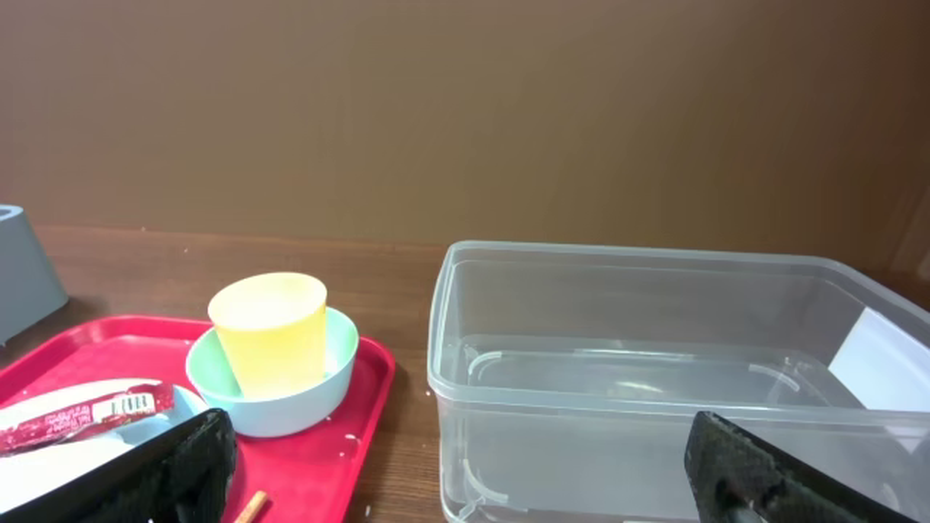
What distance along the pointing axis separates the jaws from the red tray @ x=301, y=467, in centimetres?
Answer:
14.6 centimetres.
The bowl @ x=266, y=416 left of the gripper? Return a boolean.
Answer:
True
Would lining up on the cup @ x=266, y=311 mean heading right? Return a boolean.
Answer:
False
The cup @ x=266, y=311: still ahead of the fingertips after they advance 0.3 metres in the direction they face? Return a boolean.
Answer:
False
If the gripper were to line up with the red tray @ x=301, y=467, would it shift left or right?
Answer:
Left.
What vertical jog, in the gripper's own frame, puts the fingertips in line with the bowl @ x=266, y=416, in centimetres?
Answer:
Down 14.5 centimetres.
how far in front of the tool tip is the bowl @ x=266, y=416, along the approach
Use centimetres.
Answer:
15.9 centimetres.
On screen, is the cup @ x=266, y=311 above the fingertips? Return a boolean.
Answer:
True.
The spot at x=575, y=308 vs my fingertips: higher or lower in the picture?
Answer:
Higher.
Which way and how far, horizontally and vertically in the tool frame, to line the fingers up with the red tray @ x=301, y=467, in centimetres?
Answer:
Left 10.3 centimetres, down 17.5 centimetres.
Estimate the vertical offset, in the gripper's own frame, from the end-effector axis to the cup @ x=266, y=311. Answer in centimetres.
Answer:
Down 8.7 centimetres.
